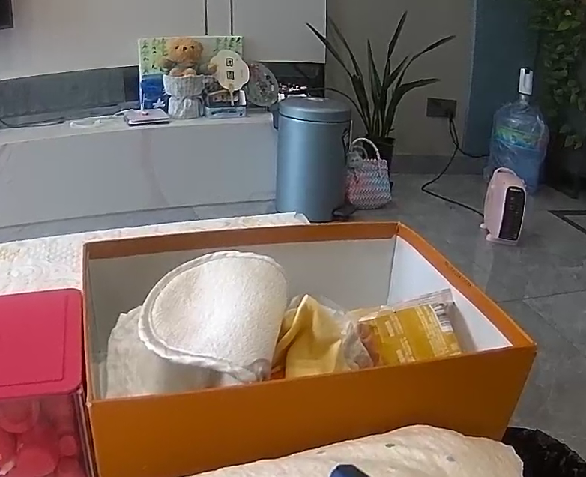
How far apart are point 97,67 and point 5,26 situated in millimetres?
372

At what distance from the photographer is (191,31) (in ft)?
6.346

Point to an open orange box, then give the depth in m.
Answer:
(292, 424), 0.297 m

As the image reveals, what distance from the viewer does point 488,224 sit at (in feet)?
6.261

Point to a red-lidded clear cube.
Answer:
(0,401)

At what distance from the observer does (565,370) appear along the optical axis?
1.211m

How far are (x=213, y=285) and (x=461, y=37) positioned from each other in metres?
2.327

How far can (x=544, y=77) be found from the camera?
7.988 feet

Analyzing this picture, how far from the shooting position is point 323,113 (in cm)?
173.6

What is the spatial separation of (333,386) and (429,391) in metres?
0.069

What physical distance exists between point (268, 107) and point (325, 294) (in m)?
1.621

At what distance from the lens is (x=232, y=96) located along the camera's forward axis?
6.423 feet

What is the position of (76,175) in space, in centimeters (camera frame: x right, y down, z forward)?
(-69.1, -21.9, 173.9)

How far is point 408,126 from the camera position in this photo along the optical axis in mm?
2400

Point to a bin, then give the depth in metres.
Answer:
(311, 157), 1.786 metres

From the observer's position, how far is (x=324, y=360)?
343 mm

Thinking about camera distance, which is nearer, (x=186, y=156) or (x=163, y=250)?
(x=163, y=250)

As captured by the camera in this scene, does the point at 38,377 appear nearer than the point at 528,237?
Yes

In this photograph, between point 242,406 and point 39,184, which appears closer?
point 242,406

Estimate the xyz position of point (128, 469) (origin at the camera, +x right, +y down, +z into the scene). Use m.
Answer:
(-0.086, 0.123, 0.274)
